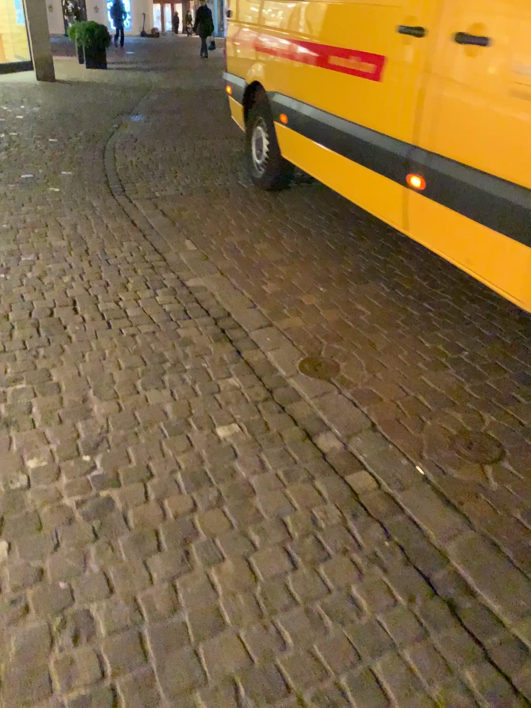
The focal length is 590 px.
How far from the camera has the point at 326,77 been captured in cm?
353

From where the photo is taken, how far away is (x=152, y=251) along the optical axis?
3682mm

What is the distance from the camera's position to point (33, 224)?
4047mm

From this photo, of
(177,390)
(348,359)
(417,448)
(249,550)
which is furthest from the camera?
(348,359)

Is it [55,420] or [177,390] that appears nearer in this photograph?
[55,420]

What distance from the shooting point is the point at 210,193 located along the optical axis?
4.83 metres

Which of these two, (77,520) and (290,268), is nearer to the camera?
(77,520)

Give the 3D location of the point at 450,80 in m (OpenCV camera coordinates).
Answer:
(0.79, -1.13, 2.49)

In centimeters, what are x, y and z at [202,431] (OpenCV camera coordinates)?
(-22, 30, 211)

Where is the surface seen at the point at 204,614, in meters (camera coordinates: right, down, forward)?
(-0.15, 0.66, 1.45)

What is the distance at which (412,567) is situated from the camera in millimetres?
1624

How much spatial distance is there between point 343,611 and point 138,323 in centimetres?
173

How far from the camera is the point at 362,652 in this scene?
1383 millimetres

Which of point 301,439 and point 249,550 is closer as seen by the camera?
point 249,550

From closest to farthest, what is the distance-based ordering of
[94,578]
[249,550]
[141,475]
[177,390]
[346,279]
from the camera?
[94,578], [249,550], [141,475], [177,390], [346,279]

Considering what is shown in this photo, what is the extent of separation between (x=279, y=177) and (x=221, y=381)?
2.90 m

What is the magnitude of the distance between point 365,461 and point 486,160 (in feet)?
4.25

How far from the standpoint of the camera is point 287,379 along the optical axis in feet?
8.03

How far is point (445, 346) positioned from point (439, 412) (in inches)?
20.6

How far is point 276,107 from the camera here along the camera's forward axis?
4.42m

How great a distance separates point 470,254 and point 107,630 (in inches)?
79.9

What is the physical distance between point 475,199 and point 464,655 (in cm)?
175

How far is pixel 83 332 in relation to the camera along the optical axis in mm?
2703
